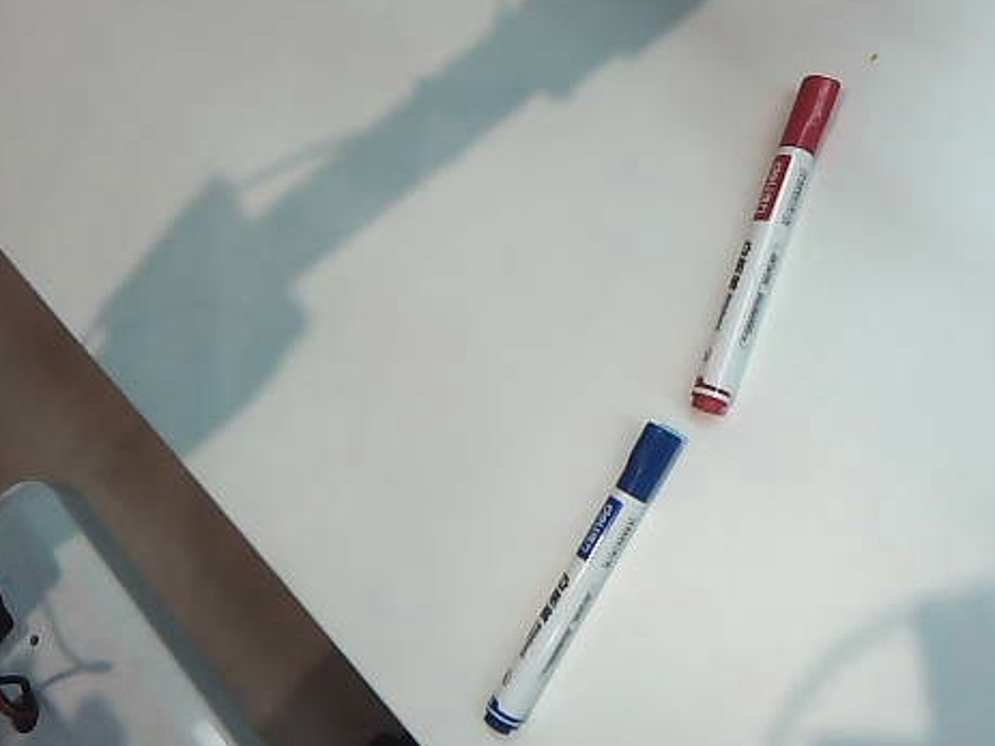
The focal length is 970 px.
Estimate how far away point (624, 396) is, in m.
0.424
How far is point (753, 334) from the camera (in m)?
0.404
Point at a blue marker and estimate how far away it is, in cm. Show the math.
Pixel: (656, 448)
Edge pixels: (497, 730), (668, 427)
Size in pixels = sqrt((668 - 497)^2 + (730 - 427)^2) = 348 px
Real size ≈ 14.6 cm
Depth = focal length * real size / size in pixels = 970 * 14.6 / 348 = 40.7 cm
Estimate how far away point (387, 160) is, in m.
0.485
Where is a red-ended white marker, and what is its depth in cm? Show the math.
Pixel: (781, 196)
Edge pixels: (707, 412), (821, 76)
Size in pixels = sqrt((821 - 707)^2 + (412 - 76)^2) = 355 px
Real size ≈ 14.5 cm
Depth = focal length * real size / size in pixels = 970 * 14.5 / 355 = 39.6 cm
